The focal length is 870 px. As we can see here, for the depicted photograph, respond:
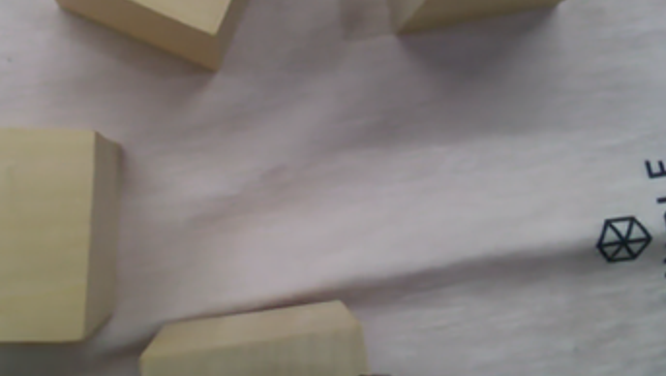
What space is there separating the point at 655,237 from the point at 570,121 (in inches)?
1.93

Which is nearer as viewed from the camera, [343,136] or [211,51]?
[211,51]

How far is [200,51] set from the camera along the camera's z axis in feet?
0.896

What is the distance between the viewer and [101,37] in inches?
11.67

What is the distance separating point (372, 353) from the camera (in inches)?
11.98

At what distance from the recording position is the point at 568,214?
310 mm

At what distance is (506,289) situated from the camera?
0.309 metres

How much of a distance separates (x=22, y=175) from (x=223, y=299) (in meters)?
0.087

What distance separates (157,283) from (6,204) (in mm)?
72

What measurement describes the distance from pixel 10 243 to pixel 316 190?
0.352 feet

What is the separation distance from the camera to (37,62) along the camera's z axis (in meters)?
0.294

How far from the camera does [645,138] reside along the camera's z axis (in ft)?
1.030

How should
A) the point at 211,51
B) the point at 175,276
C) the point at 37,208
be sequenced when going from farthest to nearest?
the point at 175,276 → the point at 211,51 → the point at 37,208

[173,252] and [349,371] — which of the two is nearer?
[349,371]

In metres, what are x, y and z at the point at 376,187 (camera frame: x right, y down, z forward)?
(0.015, 0.000, 0.305)

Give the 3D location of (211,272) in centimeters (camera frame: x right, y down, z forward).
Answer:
(-4.1, 2.9, 29.7)

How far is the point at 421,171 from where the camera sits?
12.07 inches

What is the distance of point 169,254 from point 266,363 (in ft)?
0.220

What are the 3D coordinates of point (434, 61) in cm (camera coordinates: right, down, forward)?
(3.6, -4.5, 30.9)

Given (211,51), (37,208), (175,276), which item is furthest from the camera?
(175,276)

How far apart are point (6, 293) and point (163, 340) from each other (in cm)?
5.0

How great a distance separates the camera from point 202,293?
296mm
